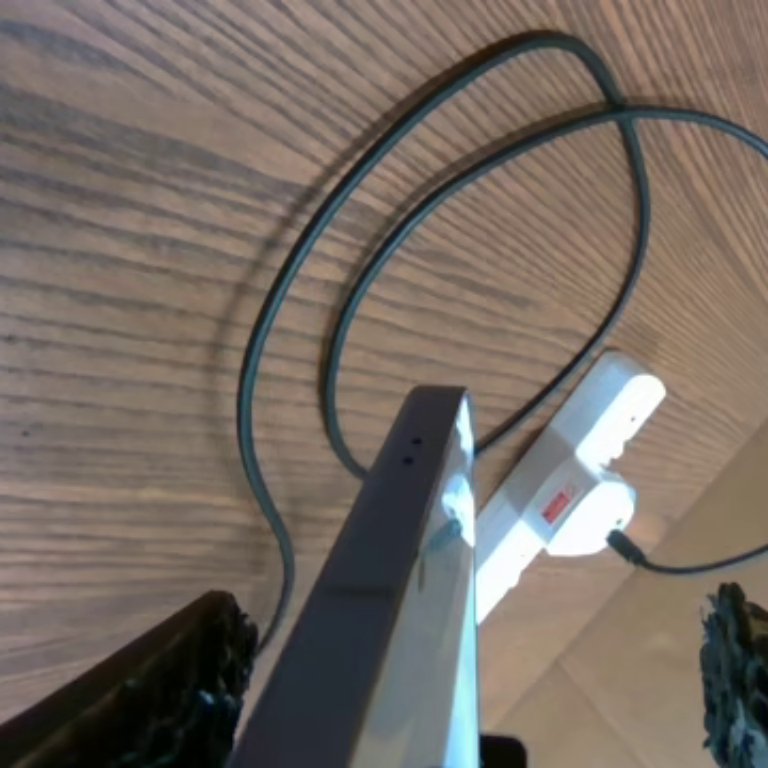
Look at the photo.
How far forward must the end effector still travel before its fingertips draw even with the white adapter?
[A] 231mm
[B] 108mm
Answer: A
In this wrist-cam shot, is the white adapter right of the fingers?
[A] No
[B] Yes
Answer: B
